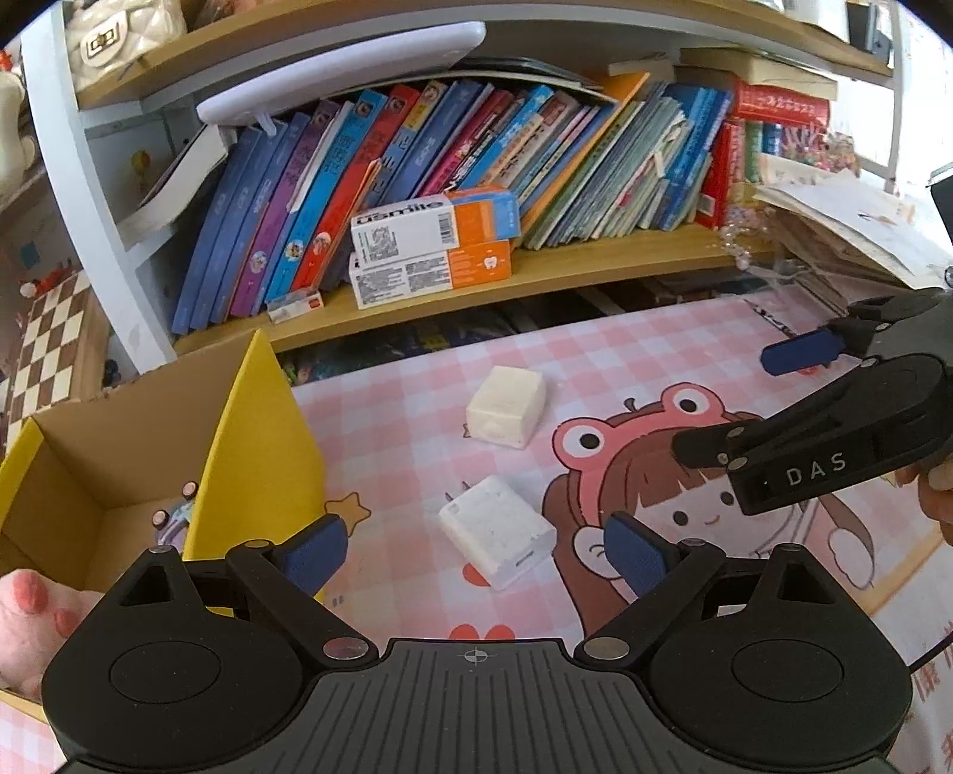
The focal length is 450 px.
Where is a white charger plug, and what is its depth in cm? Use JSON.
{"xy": [496, 539], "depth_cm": 22.1}
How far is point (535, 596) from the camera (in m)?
0.220
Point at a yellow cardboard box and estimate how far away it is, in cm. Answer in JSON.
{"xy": [257, 441], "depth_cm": 19.8}
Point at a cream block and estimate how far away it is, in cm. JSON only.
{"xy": [507, 405], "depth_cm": 29.3}
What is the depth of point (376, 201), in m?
0.382
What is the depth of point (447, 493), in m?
0.272
